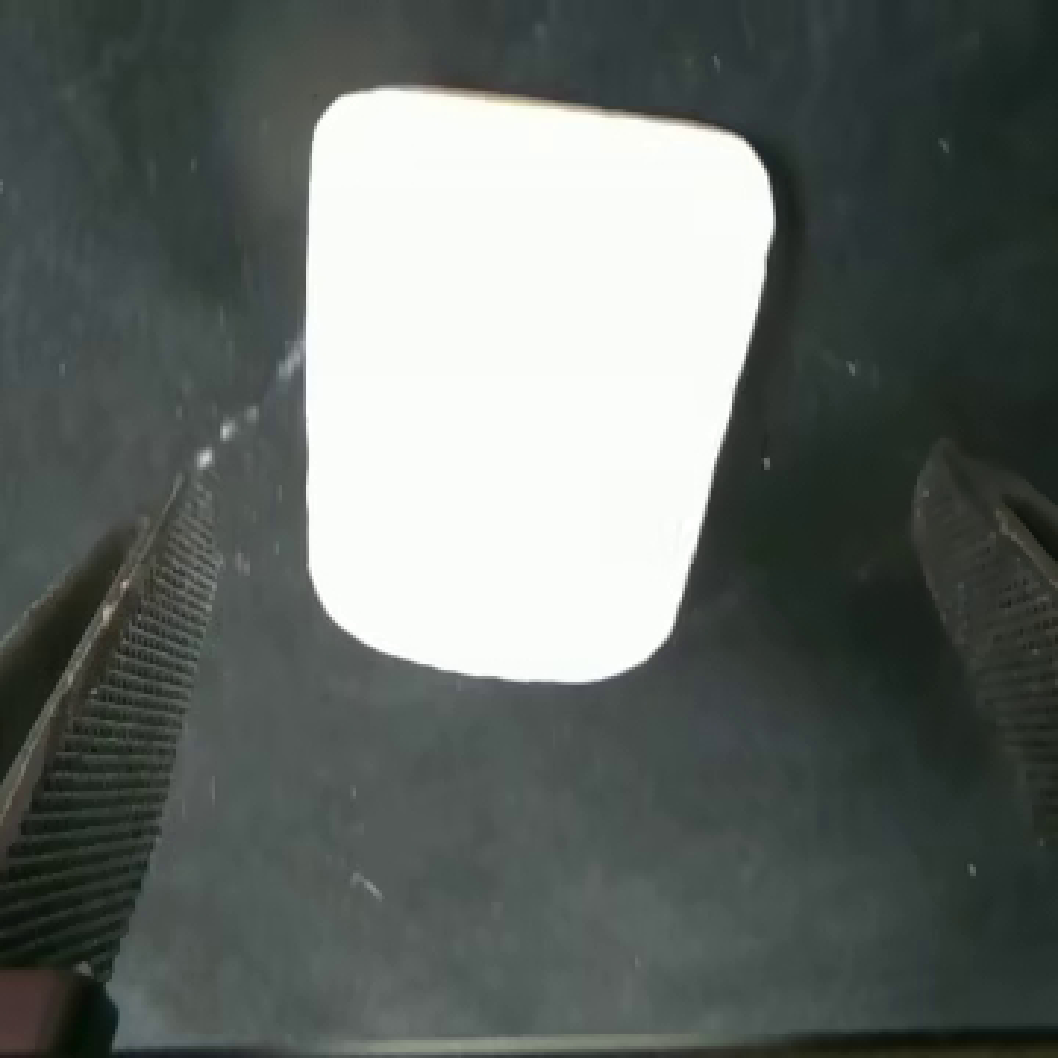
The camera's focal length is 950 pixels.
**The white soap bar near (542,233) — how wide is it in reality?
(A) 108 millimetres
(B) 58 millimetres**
(B) 58 millimetres

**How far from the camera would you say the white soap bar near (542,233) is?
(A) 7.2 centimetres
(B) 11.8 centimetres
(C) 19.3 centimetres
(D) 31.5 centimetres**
(B) 11.8 centimetres

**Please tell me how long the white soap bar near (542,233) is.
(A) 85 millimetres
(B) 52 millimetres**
(A) 85 millimetres

